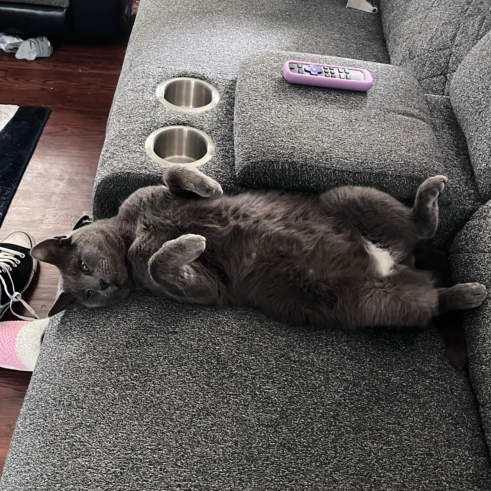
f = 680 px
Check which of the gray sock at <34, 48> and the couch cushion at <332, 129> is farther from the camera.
the gray sock
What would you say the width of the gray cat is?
approximately 17 centimetres
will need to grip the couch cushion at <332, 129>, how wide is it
approximately 19 centimetres
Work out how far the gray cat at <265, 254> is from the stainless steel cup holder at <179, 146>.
approximately 26 centimetres
